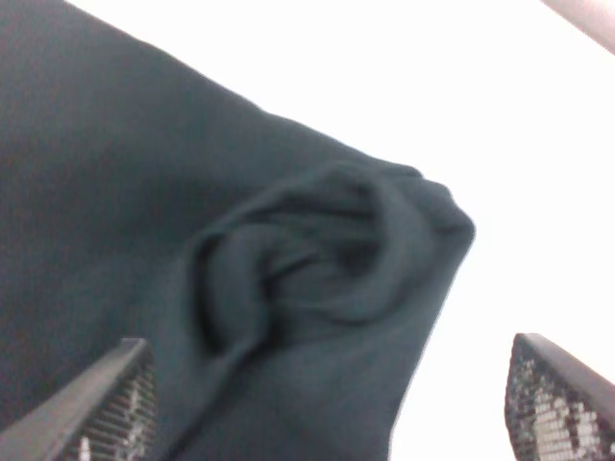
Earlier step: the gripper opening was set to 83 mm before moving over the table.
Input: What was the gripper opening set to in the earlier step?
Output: The gripper opening was set to 83 mm.
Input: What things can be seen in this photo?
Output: There is a dark folded cloth on a white surface, with two textured gripper fingertips at the bottom edge.
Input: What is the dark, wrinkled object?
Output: It looks like a piece of dark fabric with a fold bunched up in it.
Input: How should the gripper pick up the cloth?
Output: It should pinch the raised fold gently between its fingers and lift slowly so that the cloth doesn't slip out.
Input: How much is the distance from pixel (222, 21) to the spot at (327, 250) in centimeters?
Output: Best guess: 12.4 cm.
